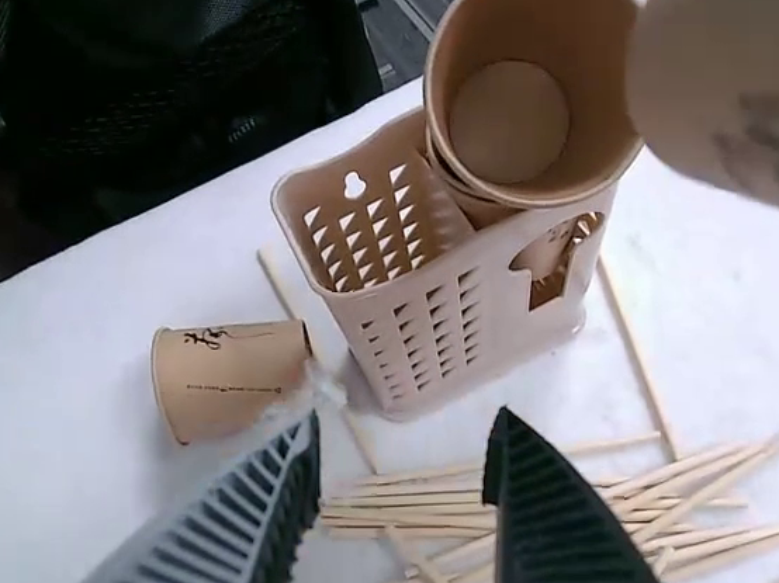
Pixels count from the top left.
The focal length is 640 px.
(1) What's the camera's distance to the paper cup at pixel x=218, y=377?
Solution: Estimated at 34.9 centimetres.
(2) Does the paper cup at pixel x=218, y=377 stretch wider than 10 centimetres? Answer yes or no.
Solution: no
